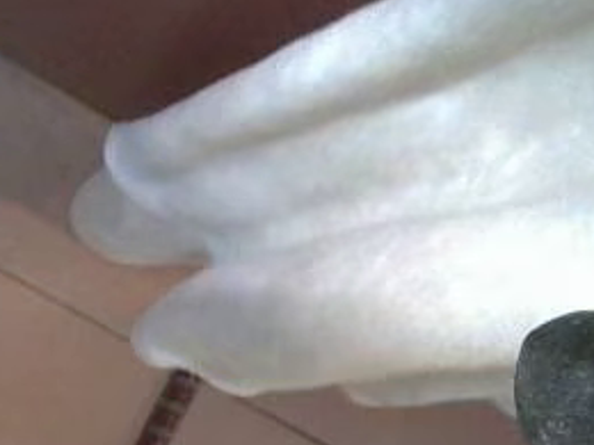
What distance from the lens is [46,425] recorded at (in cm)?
62.5

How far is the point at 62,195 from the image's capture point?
2.112ft

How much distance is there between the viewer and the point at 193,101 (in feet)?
1.098

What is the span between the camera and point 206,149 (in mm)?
334

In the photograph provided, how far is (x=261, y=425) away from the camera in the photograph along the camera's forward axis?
68.2 cm

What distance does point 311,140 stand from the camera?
278mm

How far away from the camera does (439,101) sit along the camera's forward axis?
8.89 inches

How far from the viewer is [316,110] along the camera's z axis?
0.876 feet

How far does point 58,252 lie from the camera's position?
640 millimetres
